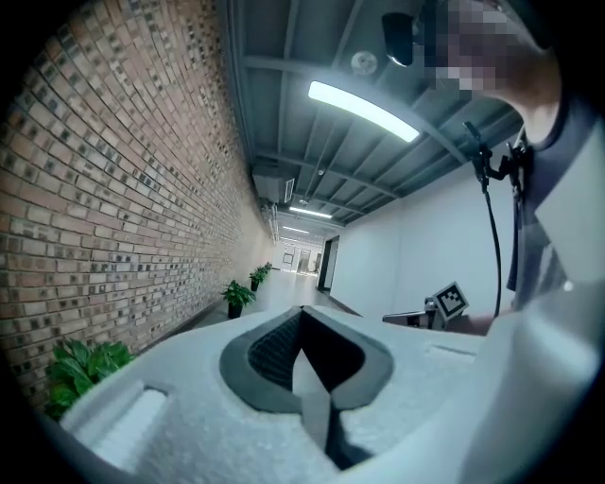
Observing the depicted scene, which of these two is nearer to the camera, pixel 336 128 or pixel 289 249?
pixel 336 128

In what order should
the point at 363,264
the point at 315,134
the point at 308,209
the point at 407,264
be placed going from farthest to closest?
the point at 308,209
the point at 363,264
the point at 407,264
the point at 315,134

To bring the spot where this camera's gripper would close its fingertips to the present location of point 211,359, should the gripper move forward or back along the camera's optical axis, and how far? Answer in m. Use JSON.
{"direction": "back", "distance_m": 0.069}

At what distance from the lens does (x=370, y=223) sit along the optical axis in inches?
144.17

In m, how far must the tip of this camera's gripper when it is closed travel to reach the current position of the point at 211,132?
1.715

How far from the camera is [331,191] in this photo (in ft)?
10.993

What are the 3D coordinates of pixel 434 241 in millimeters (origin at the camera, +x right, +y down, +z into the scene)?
(2183, 60, 1857)

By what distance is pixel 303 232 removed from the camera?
15.401 feet

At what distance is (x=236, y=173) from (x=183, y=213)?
4.065 feet

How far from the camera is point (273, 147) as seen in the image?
7.356 ft

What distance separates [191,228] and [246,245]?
250.1 cm

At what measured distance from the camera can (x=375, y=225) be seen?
342.7 cm

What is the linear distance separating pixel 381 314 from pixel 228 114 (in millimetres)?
4085

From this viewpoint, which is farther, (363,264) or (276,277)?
(276,277)

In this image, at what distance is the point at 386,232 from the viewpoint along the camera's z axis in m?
3.036

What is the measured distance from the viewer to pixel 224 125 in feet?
4.065

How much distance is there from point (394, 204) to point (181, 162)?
12.276ft

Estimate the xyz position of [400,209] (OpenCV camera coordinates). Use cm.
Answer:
(215.4, -62.4, 273.5)

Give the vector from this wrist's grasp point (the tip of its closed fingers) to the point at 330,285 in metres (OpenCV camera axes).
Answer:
(1.000, 1.641, 4.716)

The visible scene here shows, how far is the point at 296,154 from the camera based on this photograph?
232.0 centimetres

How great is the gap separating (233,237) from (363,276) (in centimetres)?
315.0

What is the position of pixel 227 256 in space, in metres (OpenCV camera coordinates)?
(-1.373, 0.348, 2.457)

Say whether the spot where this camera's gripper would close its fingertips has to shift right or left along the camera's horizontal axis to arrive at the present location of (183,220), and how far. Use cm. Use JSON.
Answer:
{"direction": "left", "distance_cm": 109.3}

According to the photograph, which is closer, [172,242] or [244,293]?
[172,242]

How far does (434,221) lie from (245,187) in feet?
11.473

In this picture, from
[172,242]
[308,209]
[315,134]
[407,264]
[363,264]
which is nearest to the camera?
[172,242]

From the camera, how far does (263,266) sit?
14.773 ft
